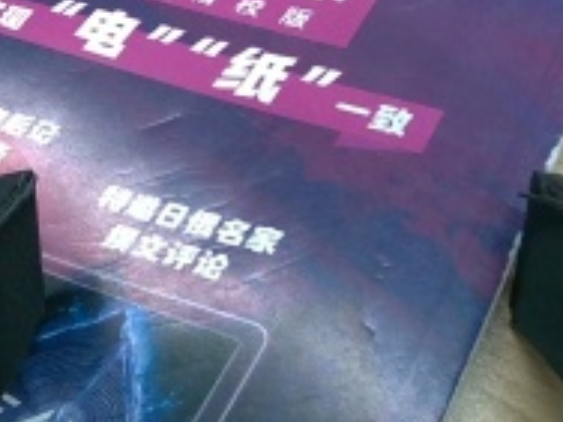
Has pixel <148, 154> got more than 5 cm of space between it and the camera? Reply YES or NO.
YES
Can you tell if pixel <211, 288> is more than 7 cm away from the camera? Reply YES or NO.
YES
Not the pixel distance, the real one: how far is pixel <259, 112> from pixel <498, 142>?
roughly 4.1 cm
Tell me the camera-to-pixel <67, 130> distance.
roughly 11.2 cm
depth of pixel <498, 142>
roughly 9.9 cm
